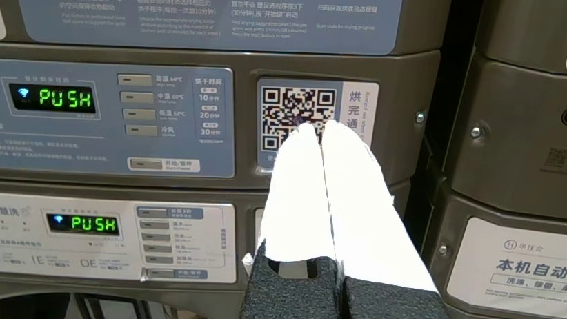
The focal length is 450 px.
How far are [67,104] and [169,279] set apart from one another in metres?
0.209

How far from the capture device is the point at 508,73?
35.1 cm

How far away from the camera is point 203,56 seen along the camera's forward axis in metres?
0.348

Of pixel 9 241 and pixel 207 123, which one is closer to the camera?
pixel 207 123

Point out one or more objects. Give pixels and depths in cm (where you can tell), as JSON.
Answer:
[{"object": "QR code sticker", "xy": [296, 116]}, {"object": "dryer control panel", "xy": [60, 112], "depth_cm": 37.2}]

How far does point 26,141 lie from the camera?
0.387m

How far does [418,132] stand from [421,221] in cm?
12.4

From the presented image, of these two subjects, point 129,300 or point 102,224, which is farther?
point 129,300

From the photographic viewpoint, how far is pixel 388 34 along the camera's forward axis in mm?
343

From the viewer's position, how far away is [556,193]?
0.385 metres

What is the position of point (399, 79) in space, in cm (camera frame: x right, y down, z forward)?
(9.3, -6.5, 36.5)

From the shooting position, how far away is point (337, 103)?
0.372 m

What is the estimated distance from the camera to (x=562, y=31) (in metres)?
0.321

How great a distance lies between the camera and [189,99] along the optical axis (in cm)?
36.5

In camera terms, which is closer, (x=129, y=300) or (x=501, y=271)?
(x=501, y=271)

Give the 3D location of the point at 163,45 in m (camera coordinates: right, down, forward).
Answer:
(-0.093, -0.088, 0.343)

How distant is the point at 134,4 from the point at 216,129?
0.116 metres

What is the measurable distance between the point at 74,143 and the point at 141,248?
126 mm
